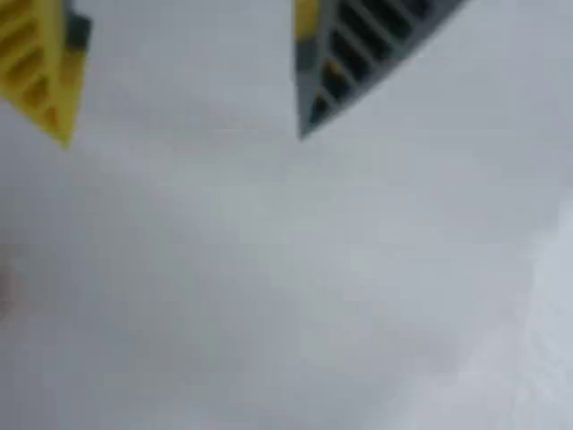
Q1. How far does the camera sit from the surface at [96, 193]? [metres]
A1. 0.178

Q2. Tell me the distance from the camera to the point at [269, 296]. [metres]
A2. 0.199

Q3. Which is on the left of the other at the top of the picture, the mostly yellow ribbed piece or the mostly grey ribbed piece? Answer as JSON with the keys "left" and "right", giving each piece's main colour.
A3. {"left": "yellow", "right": "grey"}

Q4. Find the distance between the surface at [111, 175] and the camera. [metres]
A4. 0.177

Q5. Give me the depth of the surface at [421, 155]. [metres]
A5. 0.189

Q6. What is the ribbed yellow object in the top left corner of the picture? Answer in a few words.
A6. a gripper finger

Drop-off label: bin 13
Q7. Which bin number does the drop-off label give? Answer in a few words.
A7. bin 13

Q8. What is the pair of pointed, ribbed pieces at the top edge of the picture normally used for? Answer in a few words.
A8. gripping and picking things up

